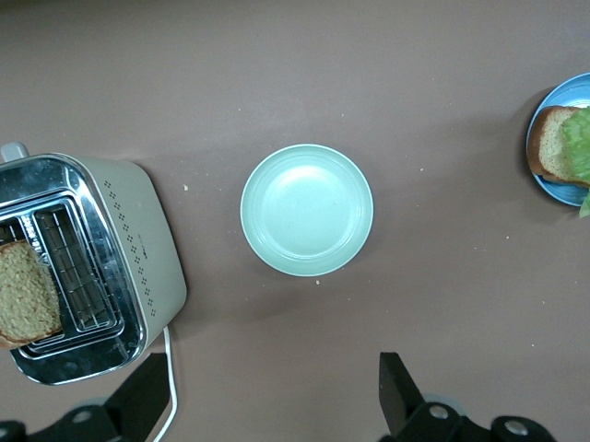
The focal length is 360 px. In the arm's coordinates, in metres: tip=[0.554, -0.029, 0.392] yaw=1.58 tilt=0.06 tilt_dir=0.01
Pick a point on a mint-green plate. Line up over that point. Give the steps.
Mint-green plate: pixel (306, 211)
Spot straight below the gripper: (291, 226)
Error right in the picture ≈ 0.024 m
Error up in the picture ≈ 0.024 m
Picture right, in the arm's axes = (cos(yaw), sin(yaw)) = (cos(1.58), sin(1.58)) = (-0.009, 1.000)
Picture up, in the arm's axes = (-sin(yaw), cos(yaw)) = (-1.000, -0.009)
Move = error right × picture right + error up × picture up = 0.024 × (-0.009, 1.000) + 0.024 × (-1.000, -0.009) = (-0.024, 0.024) m
Goal = tip + move = (0.554, -0.029) + (-0.024, 0.024) = (0.530, -0.005) m
Distance to move = √((-0.024)² + 0.024²) = 0.034 m
Lined up before the move (within 0.02 m)? 0.034 ≥ 0.02, so no
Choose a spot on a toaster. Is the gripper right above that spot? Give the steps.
Toaster: pixel (88, 214)
Spot straight below the gripper: (291, 226)
Error right in the picture ≈ -0.208 m
Error up in the picture ≈ 0.046 m
Picture right, in the arm's axes = (cos(yaw), sin(yaw)) = (cos(1.58), sin(1.58)) = (-0.009, 1.000)
Picture up, in the arm's axes = (-sin(yaw), cos(yaw)) = (-1.000, -0.009)
Move = error right × picture right + error up × picture up = -0.208 × (-0.009, 1.000) + 0.046 × (-1.000, -0.009) = (-0.044, -0.208) m
Goal = tip + move = (0.554, -0.029) + (-0.044, -0.208) = (0.510, -0.237) m
Distance to move = √((-0.044)² + (-0.208)²) = 0.213 m
Lined up (within 0.02 m)? 0.213 ≥ 0.02, so no
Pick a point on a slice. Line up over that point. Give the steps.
Slice: pixel (29, 301)
Spot straight below the gripper: (291, 226)
Error right in the picture ≈ -0.276 m
Error up in the picture ≈ -0.045 m
Picture right, in the arm's axes = (cos(yaw), sin(yaw)) = (cos(1.58), sin(1.58)) = (-0.009, 1.000)
Picture up, in the arm's axes = (-sin(yaw), cos(yaw)) = (-1.000, -0.009)
Move = error right × picture right + error up × picture up = -0.276 × (-0.009, 1.000) + (-0.045) × (-1.000, -0.009) = (0.047, -0.276) m
Goal = tip + move = (0.554, -0.029) + (0.047, -0.276) = (0.601, -0.305) m
Distance to move = √(0.047² + (-0.276)²) = 0.280 m
Lined up before the move (within 0.02 m)? 0.280 ≥ 0.02, so no
